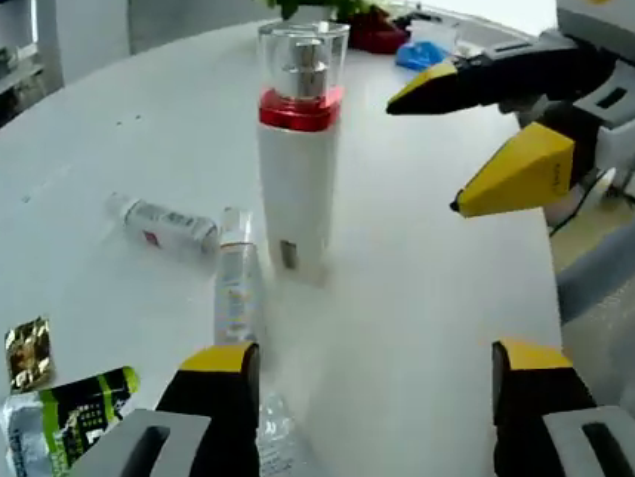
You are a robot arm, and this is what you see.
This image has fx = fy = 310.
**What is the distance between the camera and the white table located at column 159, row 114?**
43.0 cm

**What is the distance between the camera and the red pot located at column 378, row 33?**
73.6 cm

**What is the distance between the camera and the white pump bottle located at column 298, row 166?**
15.5 cm

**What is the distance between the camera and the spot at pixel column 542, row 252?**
25.1 cm

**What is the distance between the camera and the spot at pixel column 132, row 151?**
35.2 cm

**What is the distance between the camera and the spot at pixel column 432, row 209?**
29.3 cm

